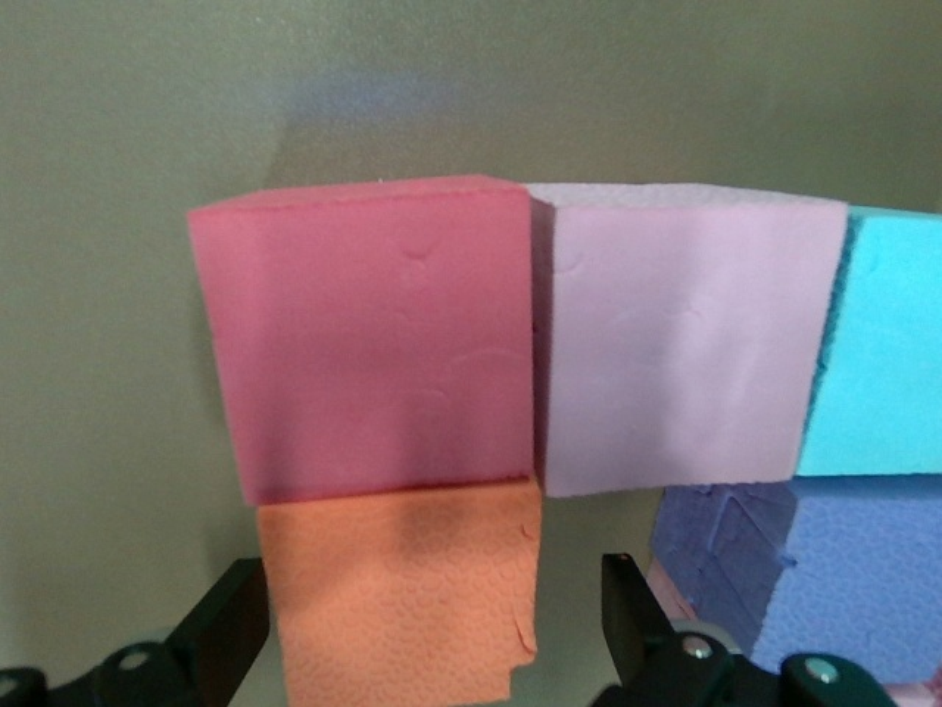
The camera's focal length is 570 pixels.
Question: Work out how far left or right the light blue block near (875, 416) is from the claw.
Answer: Should be 0.100 metres right.

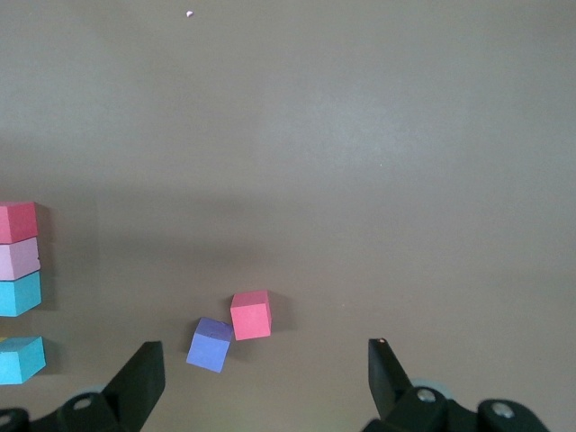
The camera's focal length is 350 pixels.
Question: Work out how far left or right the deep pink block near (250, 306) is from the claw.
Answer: Should be 0.050 metres left.

